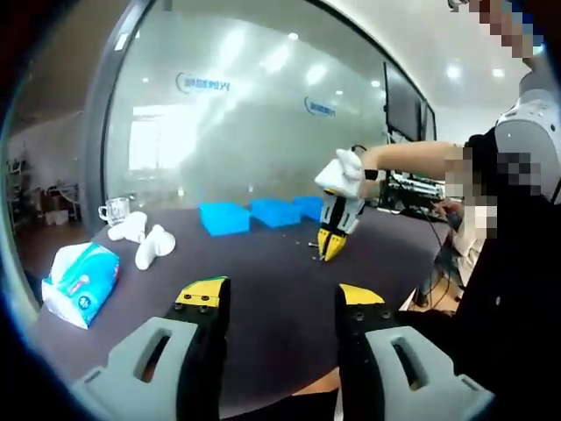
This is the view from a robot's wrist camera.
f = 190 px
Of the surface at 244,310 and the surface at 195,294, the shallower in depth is the surface at 195,294.
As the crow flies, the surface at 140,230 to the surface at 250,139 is 56.9 cm.
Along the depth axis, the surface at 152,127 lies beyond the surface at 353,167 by 25.2 cm.
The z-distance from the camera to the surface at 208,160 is 68.6 cm.
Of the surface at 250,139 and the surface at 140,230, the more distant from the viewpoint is the surface at 250,139.
